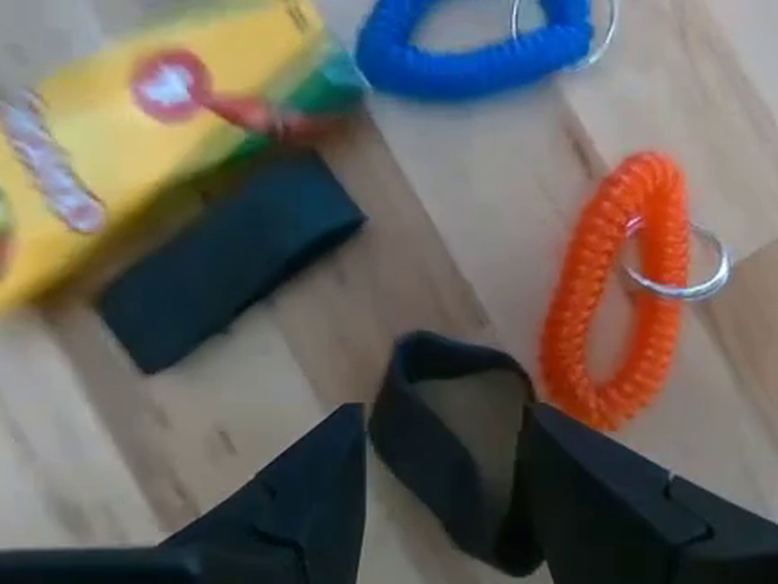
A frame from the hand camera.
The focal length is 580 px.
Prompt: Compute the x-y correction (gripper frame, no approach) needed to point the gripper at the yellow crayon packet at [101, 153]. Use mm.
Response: The sideways and vertical offset from the gripper's axis to the yellow crayon packet at [101, 153] is 70 mm left and 47 mm up.

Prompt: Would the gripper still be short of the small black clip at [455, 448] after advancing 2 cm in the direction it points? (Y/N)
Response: N

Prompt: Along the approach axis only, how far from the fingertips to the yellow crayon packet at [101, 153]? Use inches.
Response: The forward offset of the yellow crayon packet at [101, 153] from the gripper's fingertips along the approach axis is 0.9 in.

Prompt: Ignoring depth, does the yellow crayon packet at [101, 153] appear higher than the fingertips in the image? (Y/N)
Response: Y.

